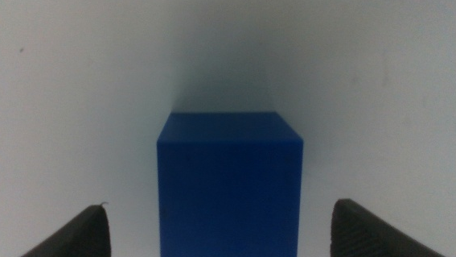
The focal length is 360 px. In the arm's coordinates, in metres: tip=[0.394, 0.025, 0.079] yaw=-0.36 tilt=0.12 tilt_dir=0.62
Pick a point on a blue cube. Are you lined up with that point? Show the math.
Blue cube: at (229, 153)
Where the gripper would land: (213, 200)
Offset right in the picture ~ 0.007 m
Offset up in the picture ~ 0.019 m
Picture right, in the arm's axes = (cos(yaw), sin(yaw)) = (cos(-0.36), sin(-0.36)) = (0.936, -0.352)
Picture up, in the arm's axes = (-sin(yaw), cos(yaw)) = (0.352, 0.936)
Move = offset right * picture right + offset up * picture up = 0.007 * (0.936, -0.352) + 0.019 * (0.352, 0.936) = (0.013, 0.015) m
New position = tip + move = (0.394, 0.025) + (0.013, 0.015) = (0.407, 0.040) m
Distance to move = sqrt(0.013**2 + 0.015**2) = 0.01985 m
Lined up (within 0.02 m)? 0.01985 < 0.02, so yes
